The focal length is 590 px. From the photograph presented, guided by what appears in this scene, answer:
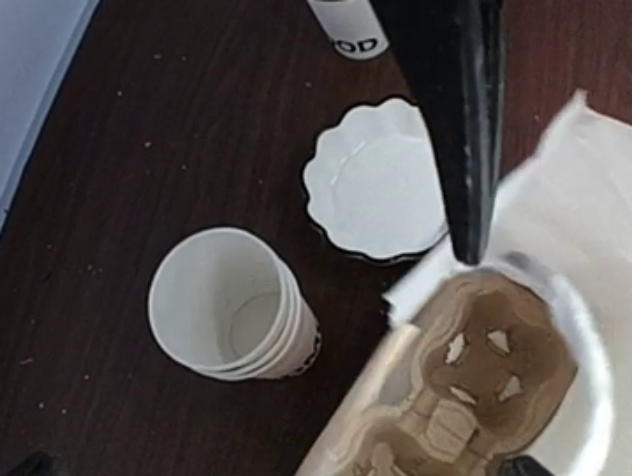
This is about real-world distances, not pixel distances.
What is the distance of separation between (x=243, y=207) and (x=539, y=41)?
1.032 feet

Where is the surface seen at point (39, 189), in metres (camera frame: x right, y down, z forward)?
(-0.302, -0.050, 0.599)

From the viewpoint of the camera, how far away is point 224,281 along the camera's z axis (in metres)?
0.407

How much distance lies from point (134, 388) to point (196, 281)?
167 millimetres

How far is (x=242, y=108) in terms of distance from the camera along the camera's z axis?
56.3 cm

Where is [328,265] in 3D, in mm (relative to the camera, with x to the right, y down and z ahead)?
(10, 22, 487)

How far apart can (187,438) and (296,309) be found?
7.41 inches

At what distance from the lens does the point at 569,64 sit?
490 mm

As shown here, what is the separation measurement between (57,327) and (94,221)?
112 mm

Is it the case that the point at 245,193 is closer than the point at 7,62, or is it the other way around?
the point at 245,193

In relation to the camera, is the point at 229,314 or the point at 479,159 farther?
the point at 229,314

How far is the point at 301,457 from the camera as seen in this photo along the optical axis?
1.436 ft

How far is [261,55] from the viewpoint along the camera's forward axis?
1.903ft

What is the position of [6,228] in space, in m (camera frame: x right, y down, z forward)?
(-0.341, -0.006, 0.593)

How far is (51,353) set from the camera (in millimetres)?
525

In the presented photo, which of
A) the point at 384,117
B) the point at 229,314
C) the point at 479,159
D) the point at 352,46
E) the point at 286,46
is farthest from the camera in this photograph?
the point at 286,46

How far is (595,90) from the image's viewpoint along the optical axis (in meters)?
0.475

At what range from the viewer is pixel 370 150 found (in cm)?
49.8

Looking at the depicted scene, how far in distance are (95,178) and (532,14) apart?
0.468m

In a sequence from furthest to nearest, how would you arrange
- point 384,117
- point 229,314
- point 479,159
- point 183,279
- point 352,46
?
point 352,46, point 384,117, point 229,314, point 183,279, point 479,159

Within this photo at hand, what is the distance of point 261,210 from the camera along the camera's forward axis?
1.705 ft

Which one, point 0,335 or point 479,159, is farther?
point 0,335

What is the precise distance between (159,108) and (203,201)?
129 mm
